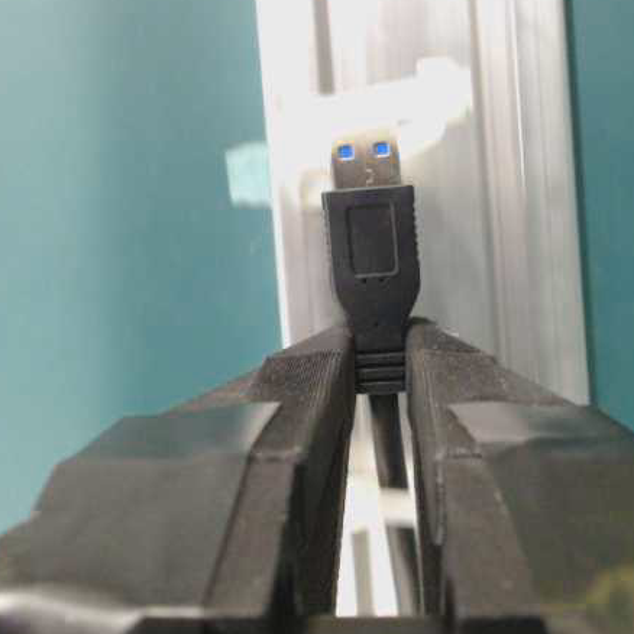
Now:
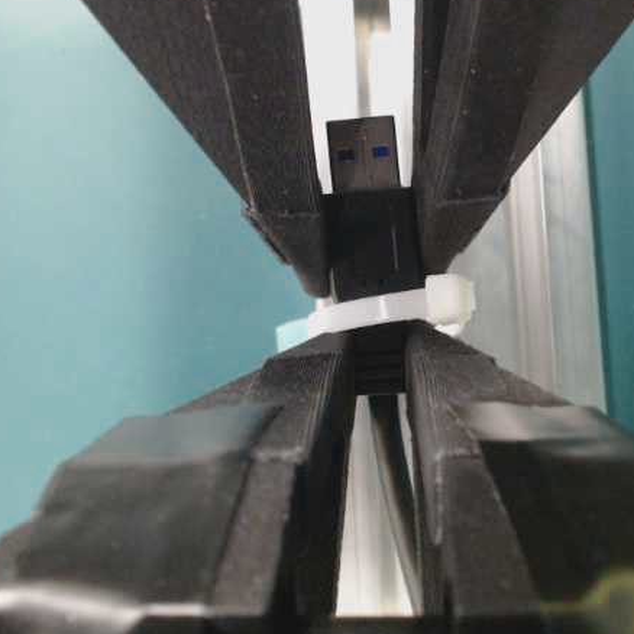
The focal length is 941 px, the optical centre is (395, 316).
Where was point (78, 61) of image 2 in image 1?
out of view
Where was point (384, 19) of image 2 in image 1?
out of view
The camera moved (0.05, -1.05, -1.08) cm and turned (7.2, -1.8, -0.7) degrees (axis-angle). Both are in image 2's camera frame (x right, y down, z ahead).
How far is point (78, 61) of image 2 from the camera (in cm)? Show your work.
In image 1: out of view, so can't triangulate
Estimated depth ≈ 22.6 cm
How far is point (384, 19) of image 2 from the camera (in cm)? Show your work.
In image 1: out of view, so can't triangulate
Estimated depth ≈ 21.5 cm
